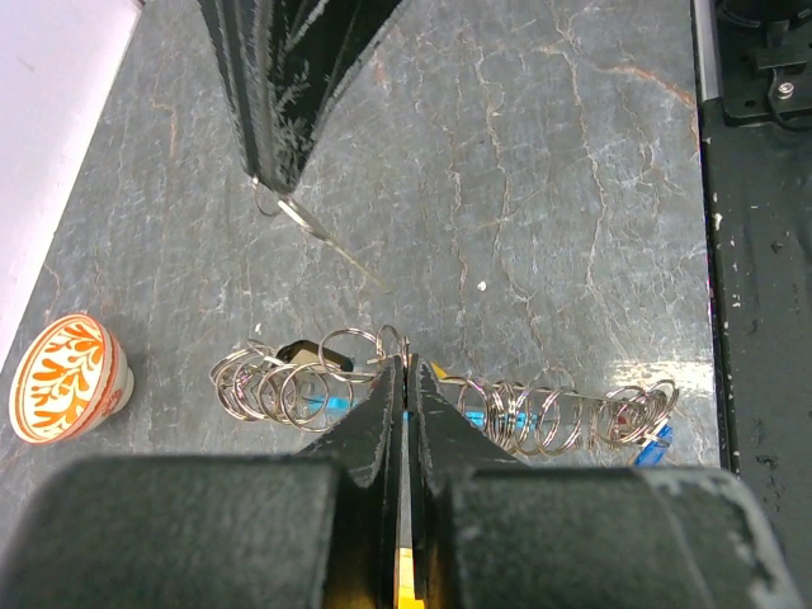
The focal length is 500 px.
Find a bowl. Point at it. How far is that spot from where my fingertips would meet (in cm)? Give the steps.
Where the fingertips would meet: pixel (407, 368), depth ≈ 14.9 cm
Bowl: pixel (71, 383), depth ≈ 47.4 cm
Forward = object depth − fingertip depth = 47.4 − 14.9 = 32.5 cm
Right of the fingertips ≈ -32.7 cm
Down from the fingertips ≈ 5.6 cm
Straight-line distance = √(forward² + right² + down²) = √(32.5² + (-32.7)² + 5.6²) = 46.4 cm
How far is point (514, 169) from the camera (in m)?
0.398
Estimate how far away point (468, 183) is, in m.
0.409
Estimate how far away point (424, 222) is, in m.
0.412
